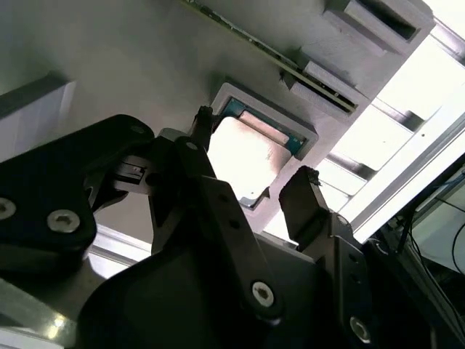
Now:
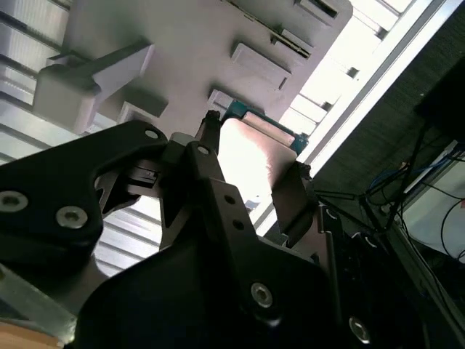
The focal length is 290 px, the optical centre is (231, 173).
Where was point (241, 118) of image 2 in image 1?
moved
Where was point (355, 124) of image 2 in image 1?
[410, 198]
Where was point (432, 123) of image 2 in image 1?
hidden
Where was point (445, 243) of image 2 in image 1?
[456, 260]
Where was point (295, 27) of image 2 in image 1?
[326, 53]
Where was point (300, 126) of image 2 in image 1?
hidden
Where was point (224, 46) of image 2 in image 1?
[199, 84]
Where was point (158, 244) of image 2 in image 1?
hidden
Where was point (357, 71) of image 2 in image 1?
[421, 121]
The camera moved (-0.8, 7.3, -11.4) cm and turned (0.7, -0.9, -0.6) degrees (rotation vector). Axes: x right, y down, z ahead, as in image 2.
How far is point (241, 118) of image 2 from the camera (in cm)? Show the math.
Match in image 1: it moved, so can't triangulate
Depth ≈ 13.6 cm
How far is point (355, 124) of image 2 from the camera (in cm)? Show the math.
Match in image 1: (410, 198)
Lens distortion: small
Corrected for the turn = (410, 198) rotated by (-0.7, 0.9, 0.6) degrees = (416, 204)
Shift in y = 204 - 124 = 80 px
Pixels from centre = 204 - 173 = 31 px
Depth = (focal length · move down - pixels from centre · move ahead) / shift = (290 · 7.3 - 31 · (-11.4)) / 80 = (2117 - (-353.4)) / 80 = 2470.4 / 80 = 30.9 cm
